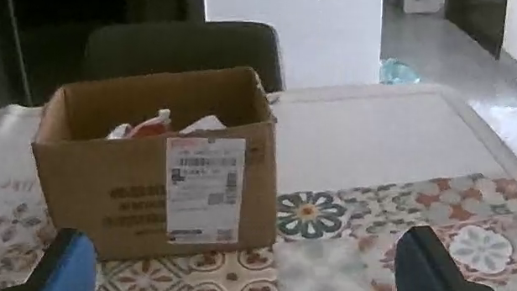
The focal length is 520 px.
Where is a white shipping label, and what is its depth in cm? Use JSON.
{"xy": [205, 168], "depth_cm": 49.2}
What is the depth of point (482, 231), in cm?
53.7
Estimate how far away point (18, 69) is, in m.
1.86
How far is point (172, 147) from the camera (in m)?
0.48
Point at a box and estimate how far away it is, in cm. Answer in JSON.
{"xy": [112, 191], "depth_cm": 48.9}
